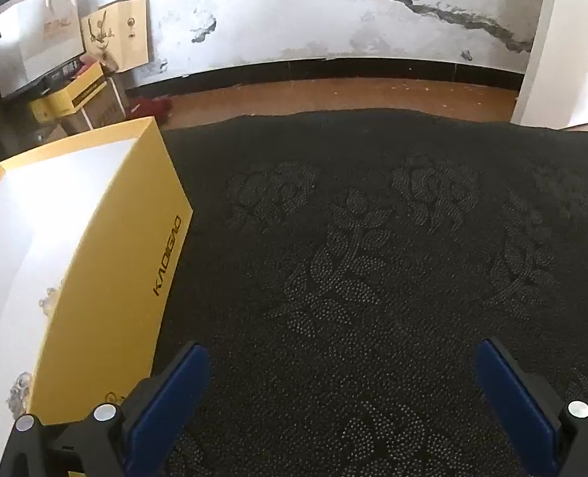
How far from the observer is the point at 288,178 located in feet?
1.072

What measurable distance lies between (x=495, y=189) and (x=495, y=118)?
118.0 cm

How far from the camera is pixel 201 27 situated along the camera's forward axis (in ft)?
4.128

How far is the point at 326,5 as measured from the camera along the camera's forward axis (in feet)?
3.834

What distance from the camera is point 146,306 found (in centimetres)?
22.0

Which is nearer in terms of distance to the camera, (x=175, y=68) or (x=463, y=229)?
(x=463, y=229)

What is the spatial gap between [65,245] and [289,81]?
4.625 feet

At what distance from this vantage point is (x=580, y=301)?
199 mm

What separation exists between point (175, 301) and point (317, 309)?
0.380ft

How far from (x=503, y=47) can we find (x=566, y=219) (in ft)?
4.886

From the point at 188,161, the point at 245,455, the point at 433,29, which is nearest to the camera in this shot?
the point at 245,455

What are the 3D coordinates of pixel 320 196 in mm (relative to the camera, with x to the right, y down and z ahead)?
(24, -39, 306)

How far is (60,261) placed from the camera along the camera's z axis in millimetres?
293

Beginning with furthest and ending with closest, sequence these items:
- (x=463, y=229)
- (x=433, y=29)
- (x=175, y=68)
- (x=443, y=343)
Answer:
(x=175, y=68), (x=433, y=29), (x=463, y=229), (x=443, y=343)

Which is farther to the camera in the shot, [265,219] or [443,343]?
[265,219]

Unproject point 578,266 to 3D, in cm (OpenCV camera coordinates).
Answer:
(26.0, 2.5, 21.9)

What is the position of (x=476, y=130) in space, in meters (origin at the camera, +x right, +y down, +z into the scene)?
(0.227, -0.141, 0.357)

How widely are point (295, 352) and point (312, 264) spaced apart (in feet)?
0.240

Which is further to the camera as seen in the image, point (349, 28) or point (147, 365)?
point (349, 28)

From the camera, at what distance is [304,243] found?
0.897 ft

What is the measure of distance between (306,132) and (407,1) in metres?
1.255

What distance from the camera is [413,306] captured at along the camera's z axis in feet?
0.740

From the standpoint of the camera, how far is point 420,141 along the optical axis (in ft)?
1.136
